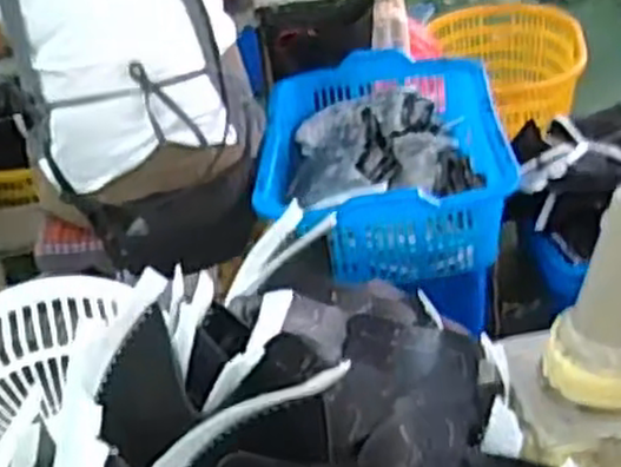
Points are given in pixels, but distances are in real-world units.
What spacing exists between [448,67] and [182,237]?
2.042ft

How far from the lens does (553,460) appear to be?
51.0cm

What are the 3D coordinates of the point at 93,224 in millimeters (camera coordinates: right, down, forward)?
(-325, -13, 1320)

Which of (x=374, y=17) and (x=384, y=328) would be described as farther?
(x=374, y=17)

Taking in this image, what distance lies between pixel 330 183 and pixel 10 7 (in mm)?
542

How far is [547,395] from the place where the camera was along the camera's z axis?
546mm

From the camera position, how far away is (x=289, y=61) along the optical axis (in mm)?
1671

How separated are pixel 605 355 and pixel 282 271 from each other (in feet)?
0.738

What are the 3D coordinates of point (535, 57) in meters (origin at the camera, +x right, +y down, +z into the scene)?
(0.693, -0.543, 2.633)

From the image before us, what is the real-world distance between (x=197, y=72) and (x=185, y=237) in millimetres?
252

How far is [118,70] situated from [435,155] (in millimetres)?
505

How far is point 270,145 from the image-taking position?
1.451 m

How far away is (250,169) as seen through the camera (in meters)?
1.386

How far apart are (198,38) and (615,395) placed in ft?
3.068

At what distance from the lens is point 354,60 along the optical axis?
165.6 cm

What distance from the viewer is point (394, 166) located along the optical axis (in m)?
1.357

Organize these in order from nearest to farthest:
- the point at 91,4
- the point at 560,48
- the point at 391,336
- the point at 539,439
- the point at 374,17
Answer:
the point at 539,439 < the point at 391,336 < the point at 91,4 < the point at 374,17 < the point at 560,48

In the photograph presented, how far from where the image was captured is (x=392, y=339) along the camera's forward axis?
585 millimetres

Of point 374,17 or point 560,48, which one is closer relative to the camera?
point 374,17

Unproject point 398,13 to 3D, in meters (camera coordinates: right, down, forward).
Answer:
(0.190, -0.472, 1.851)

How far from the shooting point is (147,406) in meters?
0.508

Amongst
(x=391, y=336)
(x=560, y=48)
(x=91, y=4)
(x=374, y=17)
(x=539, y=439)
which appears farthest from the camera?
(x=560, y=48)

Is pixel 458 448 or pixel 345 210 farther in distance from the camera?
pixel 345 210
